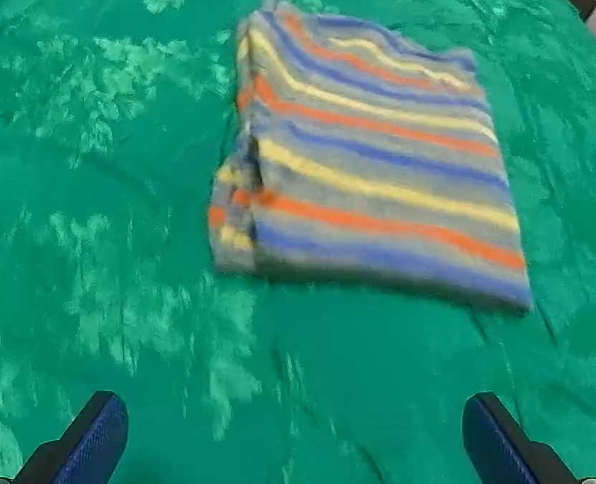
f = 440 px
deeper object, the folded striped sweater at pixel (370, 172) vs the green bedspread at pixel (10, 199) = the folded striped sweater
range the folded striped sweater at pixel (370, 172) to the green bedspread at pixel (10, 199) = 20.4cm
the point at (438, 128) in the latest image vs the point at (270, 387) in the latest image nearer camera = the point at (270, 387) in the latest image
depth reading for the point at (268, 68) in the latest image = 29.0cm
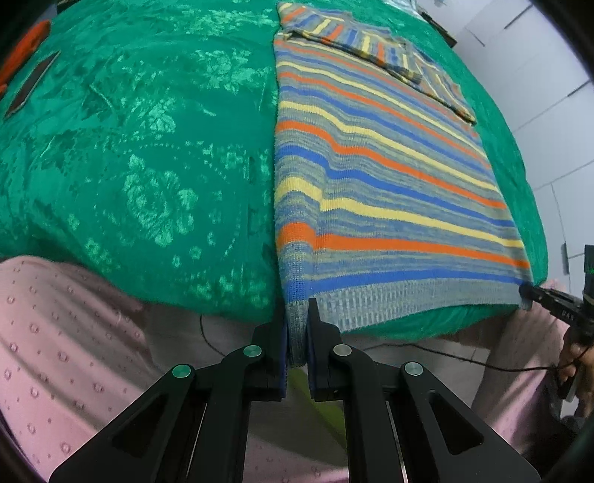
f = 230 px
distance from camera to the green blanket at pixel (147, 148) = 13.4cm
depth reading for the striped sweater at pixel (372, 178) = 17.9cm
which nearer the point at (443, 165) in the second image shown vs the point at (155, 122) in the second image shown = the point at (155, 122) in the second image shown
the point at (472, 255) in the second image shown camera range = 19.3cm
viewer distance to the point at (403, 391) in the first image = 20.3cm
